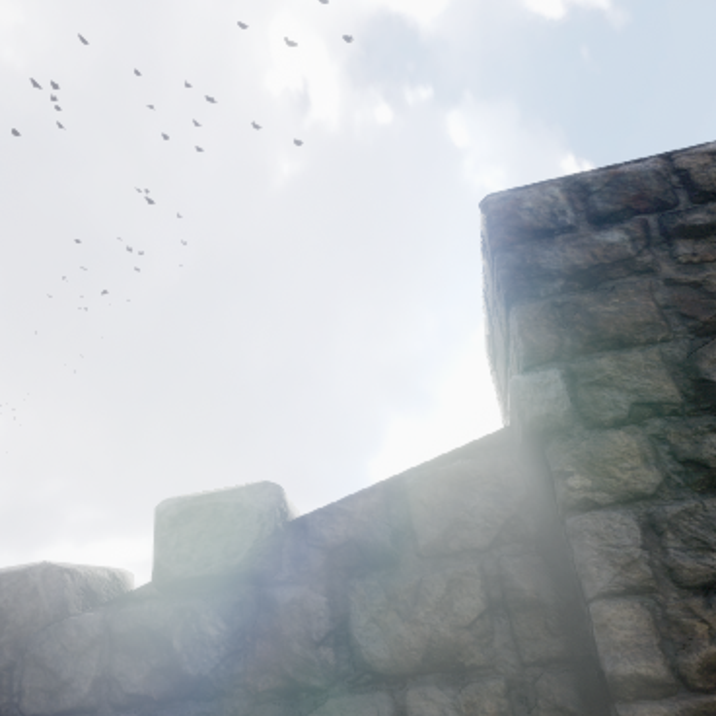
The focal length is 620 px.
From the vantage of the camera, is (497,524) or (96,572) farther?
(96,572)

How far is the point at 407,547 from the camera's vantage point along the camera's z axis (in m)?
2.69

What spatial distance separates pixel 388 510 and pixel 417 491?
0.53ft

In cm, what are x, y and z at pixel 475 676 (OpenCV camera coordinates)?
(47, 127, 235)

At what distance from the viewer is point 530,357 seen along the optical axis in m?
2.79

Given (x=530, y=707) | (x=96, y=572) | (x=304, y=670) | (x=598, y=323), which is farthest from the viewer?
(x=96, y=572)

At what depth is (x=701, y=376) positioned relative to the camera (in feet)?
8.52

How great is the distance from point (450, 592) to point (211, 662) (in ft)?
3.62

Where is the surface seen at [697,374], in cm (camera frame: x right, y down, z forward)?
(131, 10, 260)

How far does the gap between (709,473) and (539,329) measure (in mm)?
868

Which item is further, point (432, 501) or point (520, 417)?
point (432, 501)

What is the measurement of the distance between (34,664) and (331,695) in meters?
1.49

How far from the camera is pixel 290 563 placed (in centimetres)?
274

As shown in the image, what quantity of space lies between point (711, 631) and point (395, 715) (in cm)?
116

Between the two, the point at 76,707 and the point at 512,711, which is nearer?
the point at 512,711

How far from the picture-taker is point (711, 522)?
89.8 inches

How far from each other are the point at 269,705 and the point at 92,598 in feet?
4.27

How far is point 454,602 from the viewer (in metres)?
2.52

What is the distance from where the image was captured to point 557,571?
2528 millimetres

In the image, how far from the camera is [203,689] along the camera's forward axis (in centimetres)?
249

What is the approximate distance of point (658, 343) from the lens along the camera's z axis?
8.88ft

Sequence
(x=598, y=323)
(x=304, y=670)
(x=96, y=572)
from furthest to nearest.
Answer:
(x=96, y=572)
(x=598, y=323)
(x=304, y=670)

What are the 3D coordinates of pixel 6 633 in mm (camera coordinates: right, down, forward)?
(-1765, 1382, 2787)
